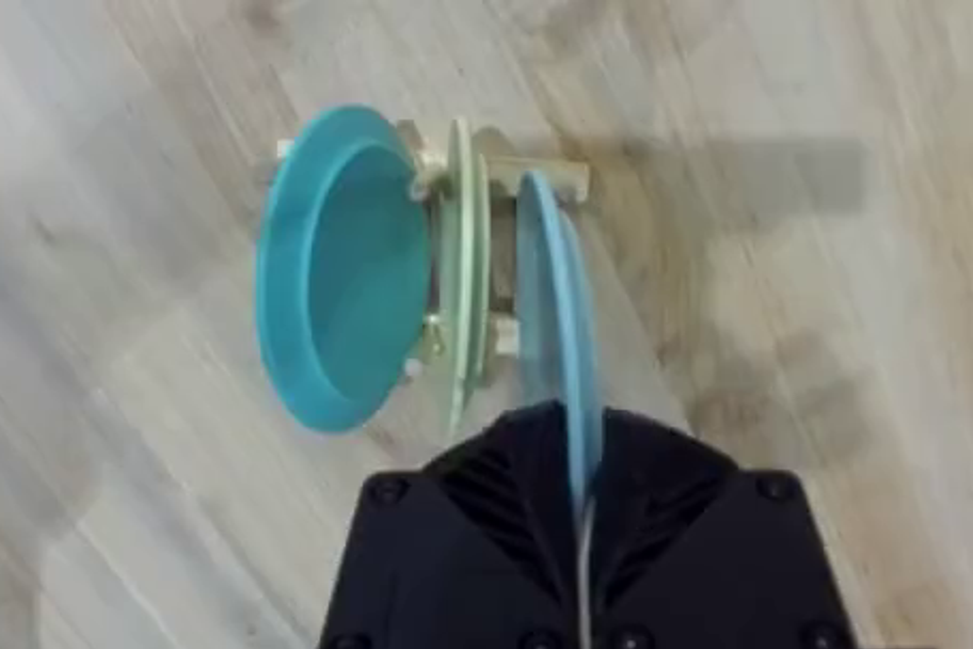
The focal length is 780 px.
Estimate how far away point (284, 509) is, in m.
0.37
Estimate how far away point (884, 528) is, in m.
0.40
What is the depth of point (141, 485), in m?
0.36
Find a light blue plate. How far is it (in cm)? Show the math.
Pixel: (342, 278)
Endpoints: (343, 107), (343, 430)
Size in pixels = 430 - 107 = 323 px
Actual size ~ 10.8 cm
Depth = focal length * actual size / size in pixels = 780 * 10.8 / 323 = 26.1 cm
